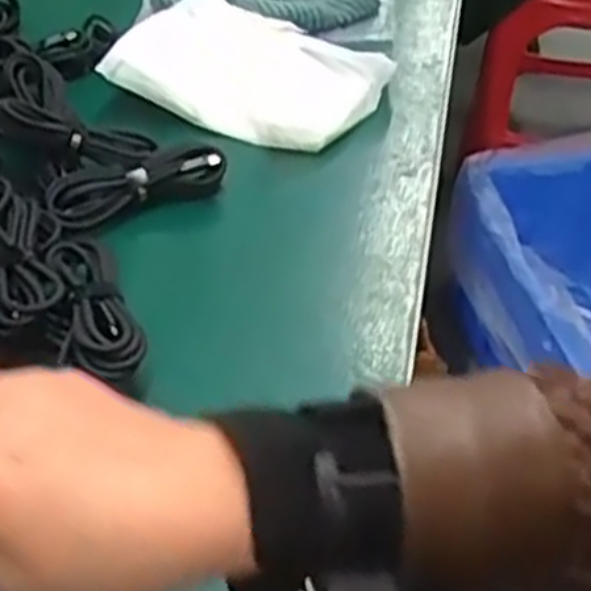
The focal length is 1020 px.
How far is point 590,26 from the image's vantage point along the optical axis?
1.725m

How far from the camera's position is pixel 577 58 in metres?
1.910

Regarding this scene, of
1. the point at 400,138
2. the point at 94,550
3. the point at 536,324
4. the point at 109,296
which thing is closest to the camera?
the point at 94,550

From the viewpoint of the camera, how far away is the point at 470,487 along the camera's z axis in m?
0.333

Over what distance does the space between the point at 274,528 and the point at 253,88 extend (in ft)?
1.314

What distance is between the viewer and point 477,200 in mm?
1440

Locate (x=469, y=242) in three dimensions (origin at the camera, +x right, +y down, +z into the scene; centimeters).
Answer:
(24.6, -7.5, 143.5)

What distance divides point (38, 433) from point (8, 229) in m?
0.259

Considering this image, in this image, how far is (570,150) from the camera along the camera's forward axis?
155.8 cm

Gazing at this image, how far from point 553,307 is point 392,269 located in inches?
29.98

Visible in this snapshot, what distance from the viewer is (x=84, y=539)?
31.8 centimetres

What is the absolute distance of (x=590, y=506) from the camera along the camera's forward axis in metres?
0.341

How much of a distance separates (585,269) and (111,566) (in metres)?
1.419

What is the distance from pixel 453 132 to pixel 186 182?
4.988 feet

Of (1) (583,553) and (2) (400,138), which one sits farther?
(2) (400,138)

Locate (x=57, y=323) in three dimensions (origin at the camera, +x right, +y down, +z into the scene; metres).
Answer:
(-0.123, 0.014, 0.531)

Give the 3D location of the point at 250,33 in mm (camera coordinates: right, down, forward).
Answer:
(-32, -187, 714)

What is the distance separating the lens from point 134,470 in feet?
1.070

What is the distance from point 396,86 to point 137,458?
462mm

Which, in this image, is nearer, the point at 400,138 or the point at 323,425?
the point at 323,425

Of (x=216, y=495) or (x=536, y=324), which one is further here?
(x=536, y=324)

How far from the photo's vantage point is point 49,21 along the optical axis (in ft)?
3.930

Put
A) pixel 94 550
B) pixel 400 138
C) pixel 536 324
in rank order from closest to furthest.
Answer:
pixel 94 550, pixel 400 138, pixel 536 324
